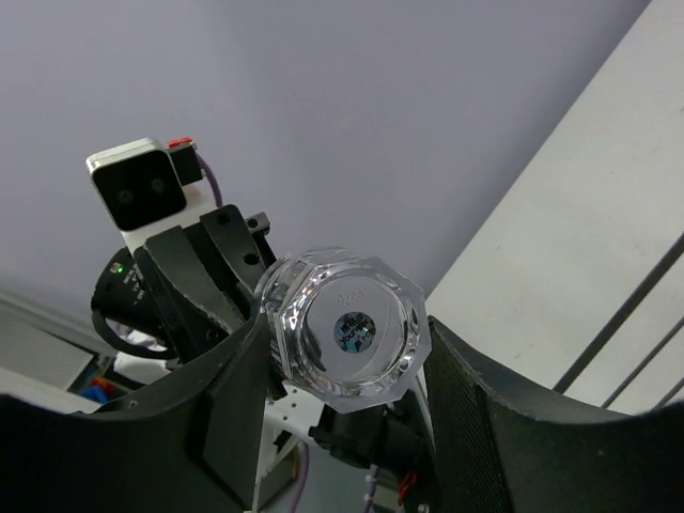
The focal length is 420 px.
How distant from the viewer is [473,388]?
0.288ft

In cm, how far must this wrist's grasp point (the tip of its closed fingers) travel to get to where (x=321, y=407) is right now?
39.8

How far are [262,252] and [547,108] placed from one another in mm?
638

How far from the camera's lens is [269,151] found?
26.32 inches

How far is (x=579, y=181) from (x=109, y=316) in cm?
55.6

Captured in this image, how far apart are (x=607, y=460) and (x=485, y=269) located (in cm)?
62.0

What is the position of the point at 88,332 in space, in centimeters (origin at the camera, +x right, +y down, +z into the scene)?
(-46.4, 12.3, 73.7)

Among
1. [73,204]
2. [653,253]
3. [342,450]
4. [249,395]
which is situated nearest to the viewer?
[249,395]

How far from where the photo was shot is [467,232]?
759 millimetres

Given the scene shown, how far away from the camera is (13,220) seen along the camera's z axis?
666 millimetres

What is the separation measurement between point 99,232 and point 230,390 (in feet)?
2.35

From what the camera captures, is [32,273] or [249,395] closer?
[249,395]

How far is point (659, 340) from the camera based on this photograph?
0.36 m

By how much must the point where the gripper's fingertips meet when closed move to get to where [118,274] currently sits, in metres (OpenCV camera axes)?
(-0.157, -0.010, 0.135)

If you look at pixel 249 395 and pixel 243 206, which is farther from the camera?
pixel 243 206

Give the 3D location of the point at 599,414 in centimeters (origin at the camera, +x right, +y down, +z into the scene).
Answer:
(4.1, 2.5, 6.9)

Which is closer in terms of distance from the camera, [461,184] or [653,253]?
[653,253]

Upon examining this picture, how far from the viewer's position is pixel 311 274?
132 mm

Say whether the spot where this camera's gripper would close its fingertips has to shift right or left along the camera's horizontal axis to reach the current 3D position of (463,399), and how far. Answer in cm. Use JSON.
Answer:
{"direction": "right", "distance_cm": 2.7}

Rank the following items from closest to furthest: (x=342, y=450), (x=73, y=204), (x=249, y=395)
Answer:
(x=249, y=395)
(x=342, y=450)
(x=73, y=204)

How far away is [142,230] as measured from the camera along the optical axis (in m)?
0.24

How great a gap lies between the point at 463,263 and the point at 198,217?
0.54m

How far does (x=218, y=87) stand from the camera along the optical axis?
624 millimetres

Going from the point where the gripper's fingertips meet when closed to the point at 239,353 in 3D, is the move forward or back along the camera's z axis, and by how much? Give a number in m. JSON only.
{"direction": "back", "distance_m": 0.044}

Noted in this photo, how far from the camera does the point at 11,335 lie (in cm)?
286.9

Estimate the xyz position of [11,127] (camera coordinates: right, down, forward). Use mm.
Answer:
(-501, -200, 614)

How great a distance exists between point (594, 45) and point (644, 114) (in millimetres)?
225
